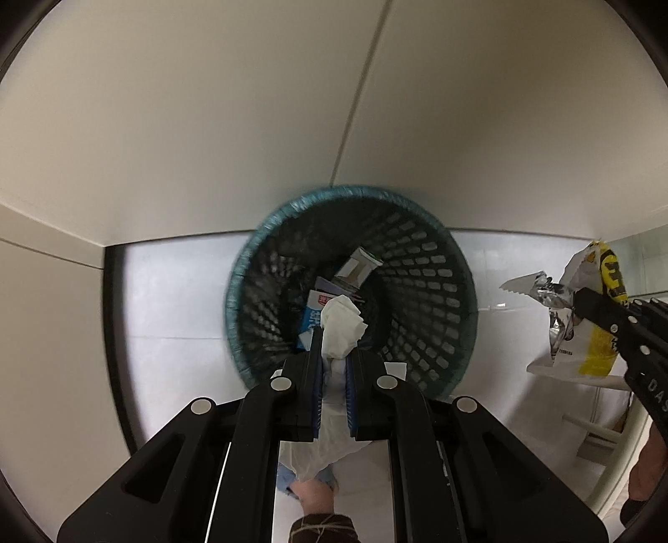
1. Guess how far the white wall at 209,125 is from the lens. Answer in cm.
approximately 14.5 cm
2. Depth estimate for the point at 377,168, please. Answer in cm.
approximately 23.0 cm
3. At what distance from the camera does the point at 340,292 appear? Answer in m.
approximately 0.446 m
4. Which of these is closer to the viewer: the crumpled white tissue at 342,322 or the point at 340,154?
the crumpled white tissue at 342,322
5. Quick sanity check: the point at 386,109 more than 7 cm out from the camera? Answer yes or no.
yes
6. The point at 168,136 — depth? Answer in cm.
approximately 14.3 cm
